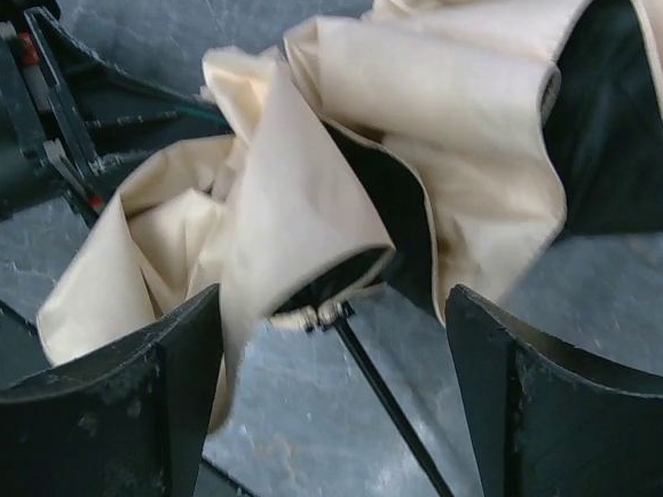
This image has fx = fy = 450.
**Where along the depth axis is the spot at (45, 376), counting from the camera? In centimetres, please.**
8.1

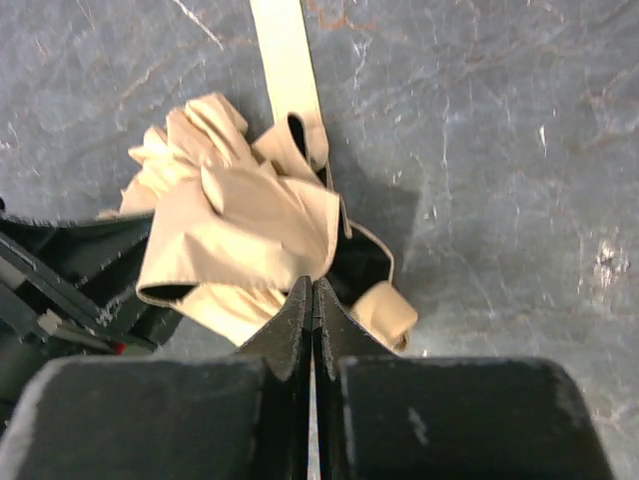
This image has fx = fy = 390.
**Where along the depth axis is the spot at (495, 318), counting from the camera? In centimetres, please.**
18.9

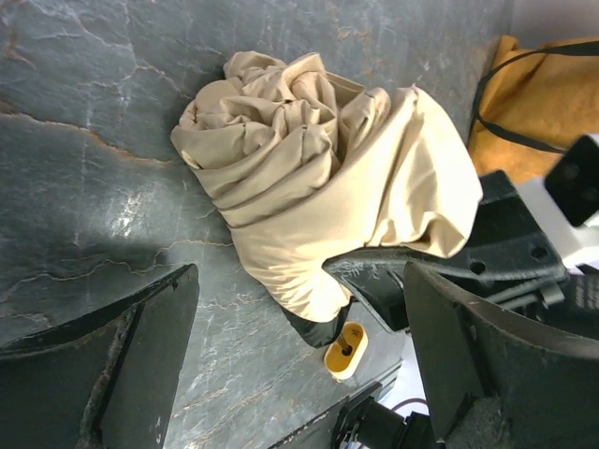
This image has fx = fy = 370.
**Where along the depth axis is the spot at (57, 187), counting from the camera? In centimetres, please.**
10.5

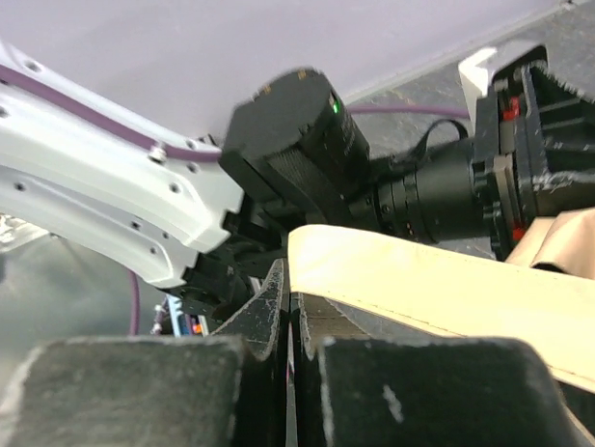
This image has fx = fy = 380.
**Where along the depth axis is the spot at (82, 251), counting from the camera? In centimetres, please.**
59.9

